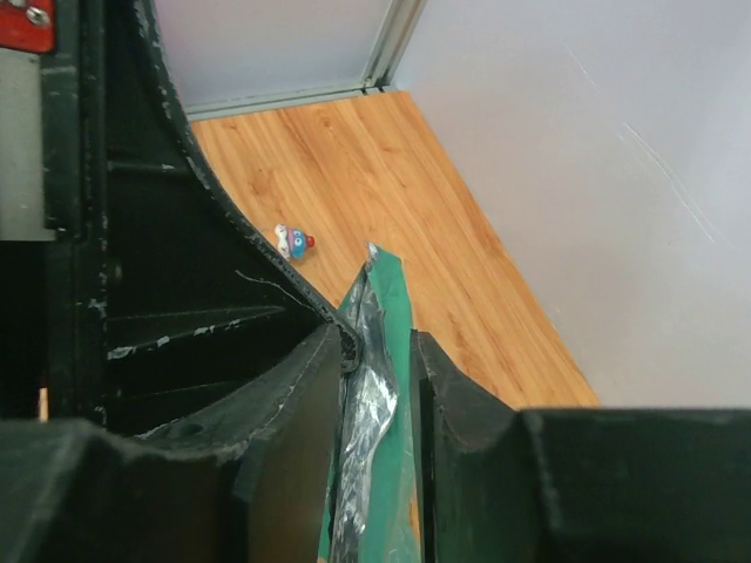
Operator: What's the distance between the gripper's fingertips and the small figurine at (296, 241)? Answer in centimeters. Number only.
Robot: 40.3
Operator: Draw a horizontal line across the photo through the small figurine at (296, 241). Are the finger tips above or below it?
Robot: below
